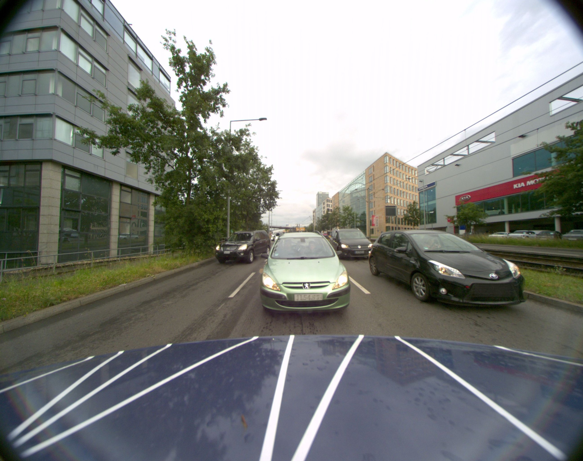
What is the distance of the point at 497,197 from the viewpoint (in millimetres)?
34195

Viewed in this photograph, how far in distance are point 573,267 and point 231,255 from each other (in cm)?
1453

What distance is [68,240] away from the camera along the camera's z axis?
16443 millimetres

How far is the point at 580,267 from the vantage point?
8342 millimetres

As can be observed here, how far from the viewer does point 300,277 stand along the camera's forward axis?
3.76 meters

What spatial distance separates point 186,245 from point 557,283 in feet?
44.6

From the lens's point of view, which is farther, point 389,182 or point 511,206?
point 389,182

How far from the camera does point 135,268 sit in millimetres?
9795

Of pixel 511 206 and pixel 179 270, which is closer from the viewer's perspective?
pixel 179 270

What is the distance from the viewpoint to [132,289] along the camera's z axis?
19.7 ft

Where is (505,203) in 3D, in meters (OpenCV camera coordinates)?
(43.29, -5.87, 41.53)

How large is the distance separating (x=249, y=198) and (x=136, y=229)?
13.3 metres

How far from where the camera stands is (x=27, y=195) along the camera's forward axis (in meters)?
15.3

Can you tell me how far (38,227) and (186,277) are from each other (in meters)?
16.8

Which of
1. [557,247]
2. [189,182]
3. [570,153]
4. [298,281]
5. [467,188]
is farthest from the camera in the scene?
[467,188]

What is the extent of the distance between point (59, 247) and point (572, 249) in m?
42.0

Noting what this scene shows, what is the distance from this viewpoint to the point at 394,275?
5.33 m

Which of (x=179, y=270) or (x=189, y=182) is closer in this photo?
(x=179, y=270)

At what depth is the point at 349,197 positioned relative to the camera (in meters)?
30.6

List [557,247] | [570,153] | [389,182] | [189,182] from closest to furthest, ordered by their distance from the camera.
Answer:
[189,182]
[570,153]
[557,247]
[389,182]

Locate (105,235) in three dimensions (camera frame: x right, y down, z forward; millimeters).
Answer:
(-17782, 239, 19449)

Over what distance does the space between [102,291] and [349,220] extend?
76096mm

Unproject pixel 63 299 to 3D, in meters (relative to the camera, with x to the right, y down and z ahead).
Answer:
(-5.34, 1.54, 4.77)
